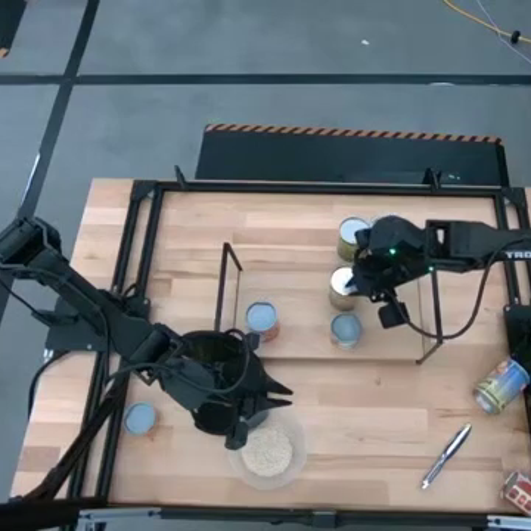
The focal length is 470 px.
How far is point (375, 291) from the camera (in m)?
0.775
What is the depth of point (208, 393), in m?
0.707
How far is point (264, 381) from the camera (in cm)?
75.9
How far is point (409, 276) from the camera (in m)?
0.797
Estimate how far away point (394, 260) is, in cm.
80.1
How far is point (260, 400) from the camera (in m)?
0.737
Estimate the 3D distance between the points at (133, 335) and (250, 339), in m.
0.180
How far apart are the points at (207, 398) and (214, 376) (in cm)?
3.7
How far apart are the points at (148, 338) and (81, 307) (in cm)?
10.1
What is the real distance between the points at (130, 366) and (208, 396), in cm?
12.3
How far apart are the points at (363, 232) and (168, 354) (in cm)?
39.1
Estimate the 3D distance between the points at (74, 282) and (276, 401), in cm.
35.4
